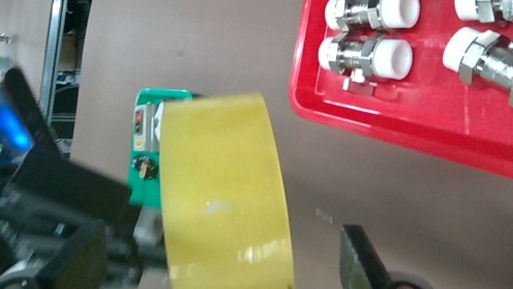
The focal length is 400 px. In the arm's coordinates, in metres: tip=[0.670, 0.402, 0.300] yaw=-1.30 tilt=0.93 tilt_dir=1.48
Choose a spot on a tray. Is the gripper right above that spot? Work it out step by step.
Tray: pixel (429, 112)
Where the gripper would land: (261, 228)
Gap right in the picture ≈ -0.060 m (measured in the arm's xy plane; from this camera angle, the point appears right of the landing spot)
Gap up in the picture ≈ 0.073 m
Picture right, in the arm's axes = (cos(yaw), sin(yaw)) = (cos(-1.30), sin(-1.30)) = (0.267, -0.964)
Picture up, in the arm's axes = (-sin(yaw), cos(yaw)) = (0.964, 0.267)
Move = gap right * picture right + gap up * picture up = -0.060 * (0.267, -0.964) + 0.073 * (0.964, 0.267) = (0.054, 0.077) m
New position = tip + move = (0.670, 0.402) + (0.054, 0.077) = (0.724, 0.479) m
Length of the move = sqrt(0.054^2 + 0.077^2) = 0.094 m
Lined up (within 0.02 m)? 0.094 >= 0.02, so no
